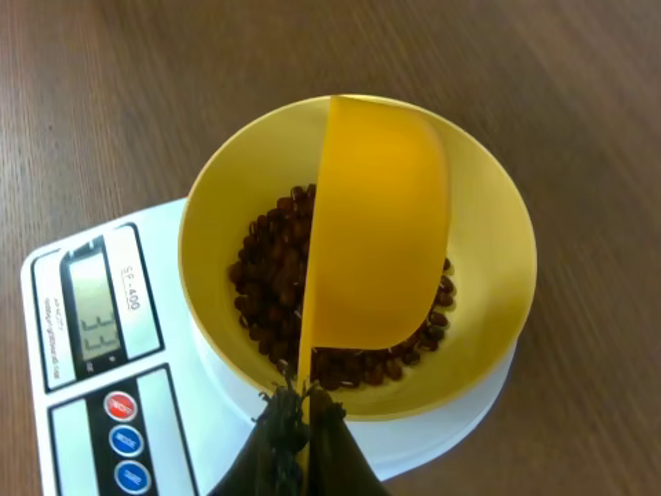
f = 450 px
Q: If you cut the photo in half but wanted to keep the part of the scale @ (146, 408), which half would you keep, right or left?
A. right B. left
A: B.
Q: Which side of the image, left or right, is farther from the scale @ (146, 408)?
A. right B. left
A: A.
